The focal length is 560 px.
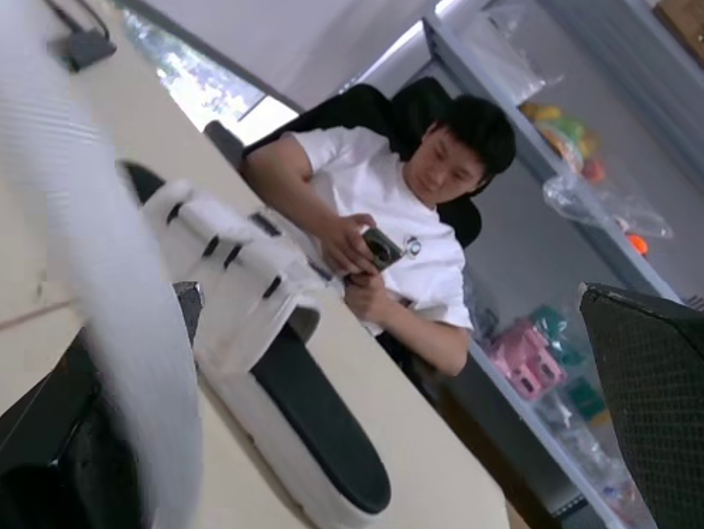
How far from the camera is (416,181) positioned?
4.068 ft

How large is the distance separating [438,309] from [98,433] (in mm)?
1179

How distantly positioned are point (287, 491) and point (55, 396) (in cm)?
26.5

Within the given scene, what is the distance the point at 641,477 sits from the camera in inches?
3.29

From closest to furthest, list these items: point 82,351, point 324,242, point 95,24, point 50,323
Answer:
point 82,351, point 50,323, point 95,24, point 324,242

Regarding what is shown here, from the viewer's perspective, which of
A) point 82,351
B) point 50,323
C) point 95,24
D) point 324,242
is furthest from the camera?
point 324,242

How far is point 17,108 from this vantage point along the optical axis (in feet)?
0.249

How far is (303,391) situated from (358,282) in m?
0.678

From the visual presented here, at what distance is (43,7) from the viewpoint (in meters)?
0.460

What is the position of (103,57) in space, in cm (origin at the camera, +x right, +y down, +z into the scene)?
(-22.0, -18.3, 48.3)

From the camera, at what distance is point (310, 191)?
110.4cm

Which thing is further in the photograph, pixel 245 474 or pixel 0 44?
pixel 245 474

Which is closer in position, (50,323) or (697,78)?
(50,323)

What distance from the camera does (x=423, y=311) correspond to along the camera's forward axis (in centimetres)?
122.4

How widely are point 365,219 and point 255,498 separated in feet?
2.557

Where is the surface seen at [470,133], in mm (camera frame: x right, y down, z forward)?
(254, -282, 1202)

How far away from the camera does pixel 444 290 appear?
123.3 cm

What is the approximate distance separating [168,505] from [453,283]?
1.203 m

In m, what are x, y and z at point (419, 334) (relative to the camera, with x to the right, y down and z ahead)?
(0.134, 0.141, 1.128)

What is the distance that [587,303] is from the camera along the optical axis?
0.337 feet

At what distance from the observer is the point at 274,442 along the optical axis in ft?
1.001

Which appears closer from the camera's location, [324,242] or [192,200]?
[192,200]

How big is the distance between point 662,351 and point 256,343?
24.9 cm
